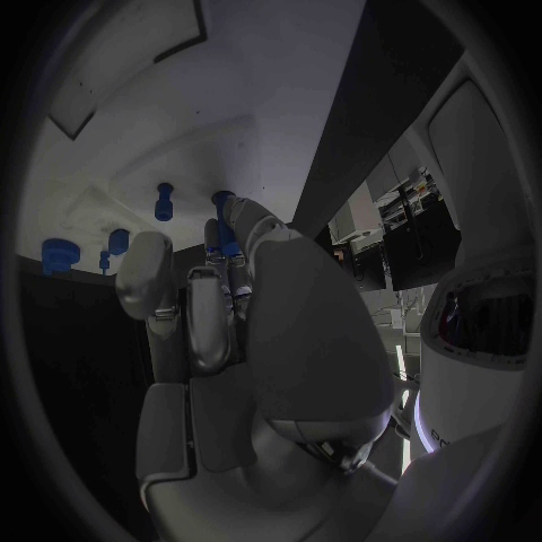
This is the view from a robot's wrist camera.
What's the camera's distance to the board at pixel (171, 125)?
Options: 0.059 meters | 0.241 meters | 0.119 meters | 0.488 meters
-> 0.059 meters
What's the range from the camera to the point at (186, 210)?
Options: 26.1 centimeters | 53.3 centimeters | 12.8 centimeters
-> 12.8 centimeters
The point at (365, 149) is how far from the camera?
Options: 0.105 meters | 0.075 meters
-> 0.105 meters
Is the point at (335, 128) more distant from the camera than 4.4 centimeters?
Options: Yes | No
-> Yes
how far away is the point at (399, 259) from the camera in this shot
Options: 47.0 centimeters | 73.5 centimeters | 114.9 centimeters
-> 73.5 centimeters
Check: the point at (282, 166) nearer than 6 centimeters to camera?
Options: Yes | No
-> No
